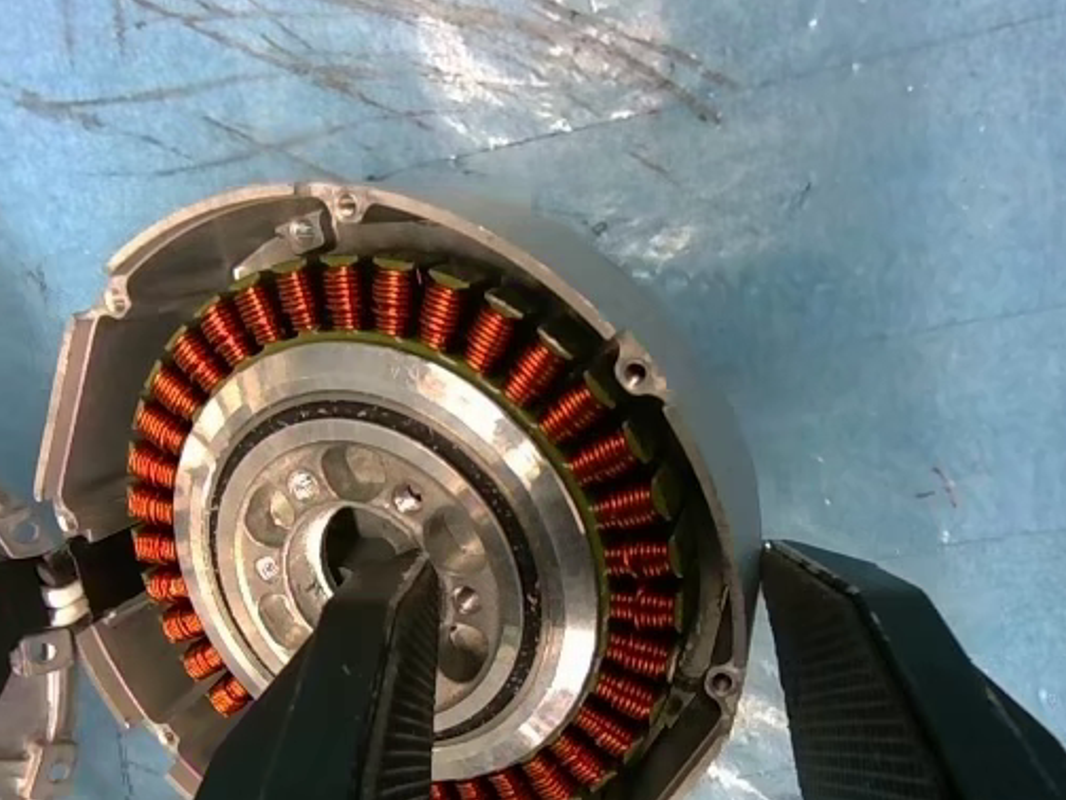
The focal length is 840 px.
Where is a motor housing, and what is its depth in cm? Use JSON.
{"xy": [381, 301], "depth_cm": 9.4}
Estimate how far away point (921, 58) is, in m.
0.11
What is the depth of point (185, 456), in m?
0.11
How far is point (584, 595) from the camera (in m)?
0.10
